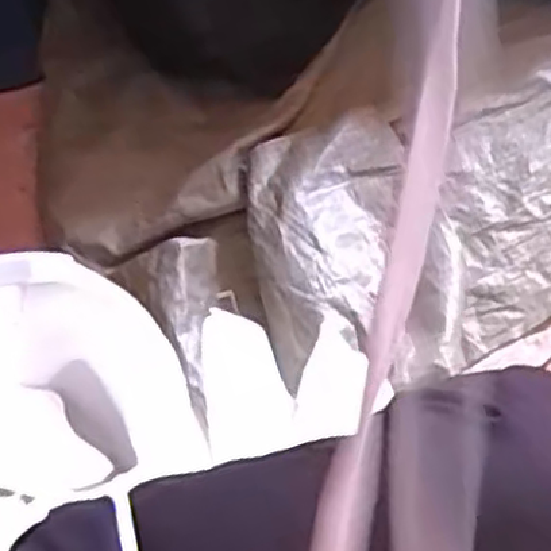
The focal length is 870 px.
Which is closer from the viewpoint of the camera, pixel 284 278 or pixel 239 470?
pixel 239 470

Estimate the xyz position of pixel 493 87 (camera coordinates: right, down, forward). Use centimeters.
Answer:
(27.0, -23.4, 104.0)

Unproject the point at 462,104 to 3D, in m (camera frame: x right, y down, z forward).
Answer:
(0.224, -0.206, 1.014)

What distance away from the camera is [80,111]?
1.058m

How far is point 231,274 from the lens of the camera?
98.4 centimetres

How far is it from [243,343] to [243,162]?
25.9 centimetres

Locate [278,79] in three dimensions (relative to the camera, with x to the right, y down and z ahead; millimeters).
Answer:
(4, -236, 1035)

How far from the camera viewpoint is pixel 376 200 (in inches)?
39.36

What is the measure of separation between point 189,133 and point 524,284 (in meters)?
0.419

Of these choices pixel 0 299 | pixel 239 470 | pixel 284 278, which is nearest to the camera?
pixel 239 470

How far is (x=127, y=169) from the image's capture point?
3.298 feet

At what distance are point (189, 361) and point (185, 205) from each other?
0.195 m

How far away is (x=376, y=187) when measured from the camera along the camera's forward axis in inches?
39.35

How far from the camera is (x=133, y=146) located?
3.387 ft

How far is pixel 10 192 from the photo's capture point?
1.098 meters

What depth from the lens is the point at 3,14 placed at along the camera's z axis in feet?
3.702

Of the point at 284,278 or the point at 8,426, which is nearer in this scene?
the point at 8,426

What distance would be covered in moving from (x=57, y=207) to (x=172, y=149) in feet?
0.463

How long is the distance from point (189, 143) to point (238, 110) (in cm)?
8.4

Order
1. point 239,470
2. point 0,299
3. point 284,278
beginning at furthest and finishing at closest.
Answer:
point 284,278 > point 0,299 > point 239,470

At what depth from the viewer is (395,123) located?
3.353 feet

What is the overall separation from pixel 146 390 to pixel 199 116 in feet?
1.578
